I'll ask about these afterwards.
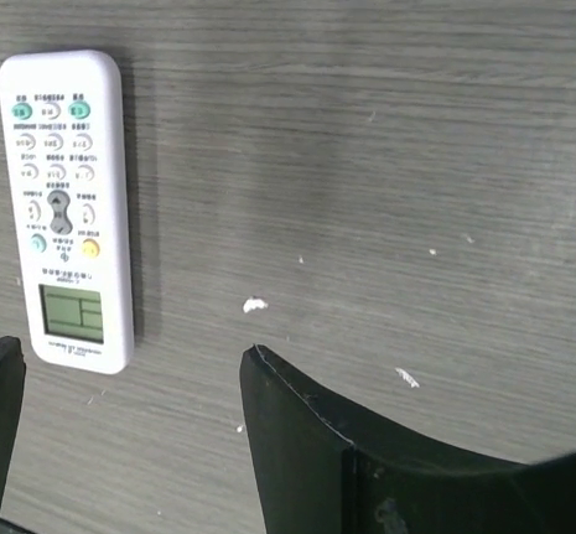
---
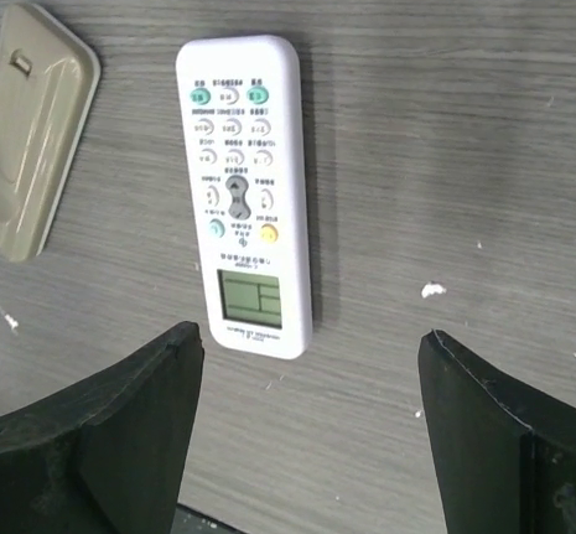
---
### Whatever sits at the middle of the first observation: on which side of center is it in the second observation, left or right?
right

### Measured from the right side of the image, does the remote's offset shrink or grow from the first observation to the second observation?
shrink

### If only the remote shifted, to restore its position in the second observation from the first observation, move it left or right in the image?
right

